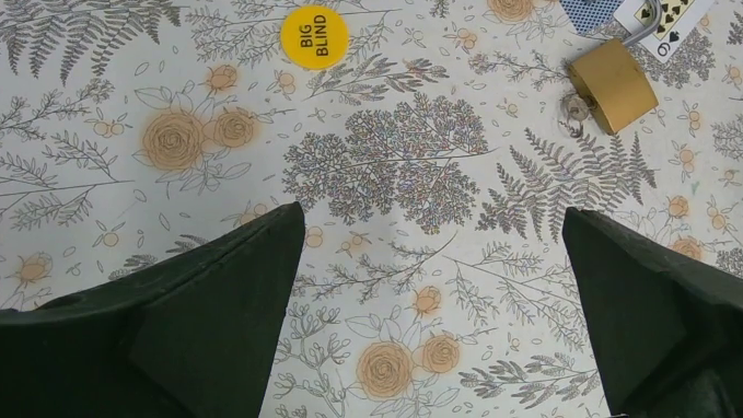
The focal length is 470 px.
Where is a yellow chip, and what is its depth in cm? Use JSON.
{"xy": [313, 34], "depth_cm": 35.5}
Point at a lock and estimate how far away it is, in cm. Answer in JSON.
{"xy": [610, 81], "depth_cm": 37.5}
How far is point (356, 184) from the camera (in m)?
0.35
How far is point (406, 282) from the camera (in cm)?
34.3
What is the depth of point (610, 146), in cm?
38.5
